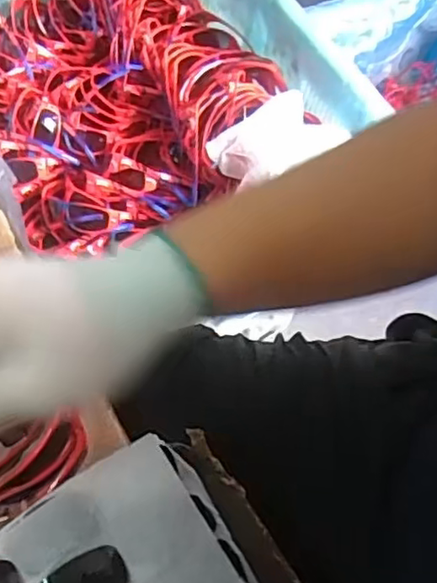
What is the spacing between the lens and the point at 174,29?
0.892m

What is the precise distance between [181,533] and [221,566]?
0.028 meters

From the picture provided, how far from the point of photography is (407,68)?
1.642m

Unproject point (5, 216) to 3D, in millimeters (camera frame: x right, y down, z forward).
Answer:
(-204, -72, 574)

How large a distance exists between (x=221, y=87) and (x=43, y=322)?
58.2cm

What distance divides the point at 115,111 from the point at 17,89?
0.555 ft

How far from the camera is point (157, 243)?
321mm

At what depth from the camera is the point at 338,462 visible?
458 millimetres

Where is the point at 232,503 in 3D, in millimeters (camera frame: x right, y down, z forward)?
(8, 150, 446)

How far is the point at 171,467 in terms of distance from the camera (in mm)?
383

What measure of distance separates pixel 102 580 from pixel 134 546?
0.124 feet

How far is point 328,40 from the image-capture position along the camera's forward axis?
53.75 inches

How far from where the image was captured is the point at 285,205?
0.337 metres

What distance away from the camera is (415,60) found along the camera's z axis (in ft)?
5.348

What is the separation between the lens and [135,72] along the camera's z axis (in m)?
0.875

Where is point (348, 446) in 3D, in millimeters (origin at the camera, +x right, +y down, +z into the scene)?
(92, 112, 463)

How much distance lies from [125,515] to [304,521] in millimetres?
139

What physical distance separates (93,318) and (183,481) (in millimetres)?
152
